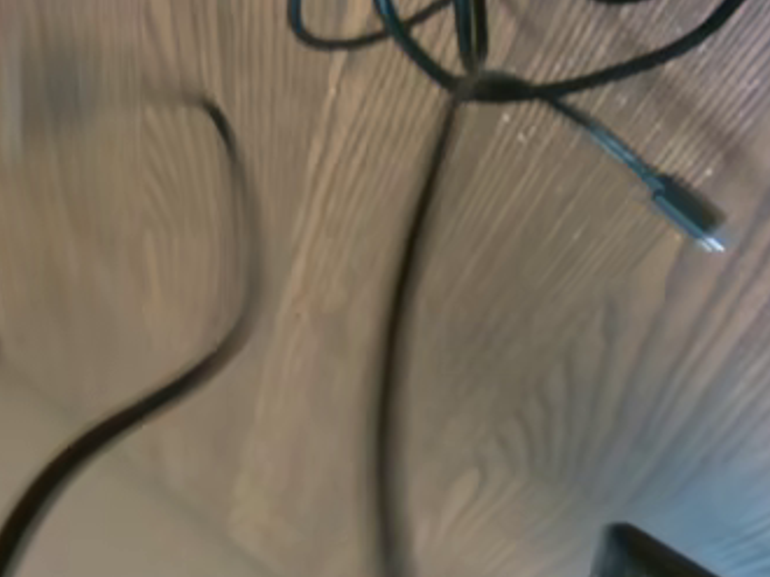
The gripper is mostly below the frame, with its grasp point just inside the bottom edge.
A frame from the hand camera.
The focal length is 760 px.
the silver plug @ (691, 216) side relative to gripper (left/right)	right
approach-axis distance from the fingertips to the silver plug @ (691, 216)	21.0 cm
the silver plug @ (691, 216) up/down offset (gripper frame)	down: 2.9 cm
